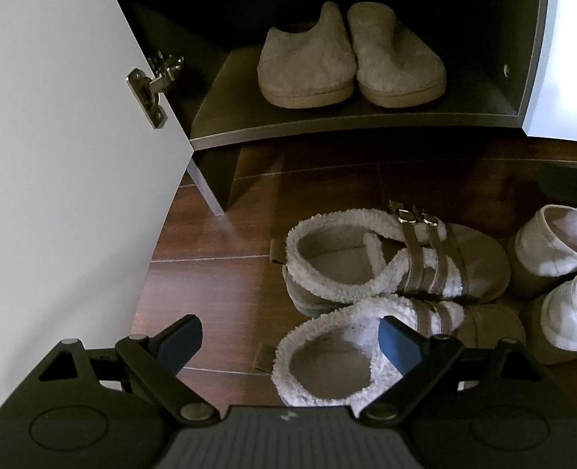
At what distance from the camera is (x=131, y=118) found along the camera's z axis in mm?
240

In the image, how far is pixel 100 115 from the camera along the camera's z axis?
0.203 metres

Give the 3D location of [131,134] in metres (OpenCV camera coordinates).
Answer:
(-0.138, -0.089, 0.243)

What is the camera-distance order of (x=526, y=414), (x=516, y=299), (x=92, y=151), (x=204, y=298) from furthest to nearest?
(x=204, y=298)
(x=516, y=299)
(x=92, y=151)
(x=526, y=414)

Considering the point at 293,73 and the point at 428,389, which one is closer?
the point at 428,389

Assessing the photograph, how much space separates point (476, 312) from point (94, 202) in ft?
1.051

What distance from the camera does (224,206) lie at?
17.85 inches

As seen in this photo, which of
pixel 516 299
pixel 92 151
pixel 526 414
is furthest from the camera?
pixel 516 299

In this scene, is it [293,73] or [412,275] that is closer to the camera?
[412,275]

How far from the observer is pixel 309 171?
47.1cm

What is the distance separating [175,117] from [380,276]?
10.54 inches

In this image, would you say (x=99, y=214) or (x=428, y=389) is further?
(x=99, y=214)

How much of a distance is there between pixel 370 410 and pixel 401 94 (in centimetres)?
29.8

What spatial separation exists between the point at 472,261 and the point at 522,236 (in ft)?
0.258

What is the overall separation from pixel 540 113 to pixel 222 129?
0.365 metres

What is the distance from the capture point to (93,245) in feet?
0.648

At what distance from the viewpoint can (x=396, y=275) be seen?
23.4 cm

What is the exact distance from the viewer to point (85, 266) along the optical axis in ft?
0.619

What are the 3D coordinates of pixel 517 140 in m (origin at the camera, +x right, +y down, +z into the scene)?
(0.378, -0.160, 0.401)

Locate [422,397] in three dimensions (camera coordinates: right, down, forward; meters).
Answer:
(0.032, 0.038, 0.062)

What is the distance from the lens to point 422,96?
0.280 meters

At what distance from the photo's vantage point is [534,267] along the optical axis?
0.245 metres

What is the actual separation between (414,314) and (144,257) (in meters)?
0.226
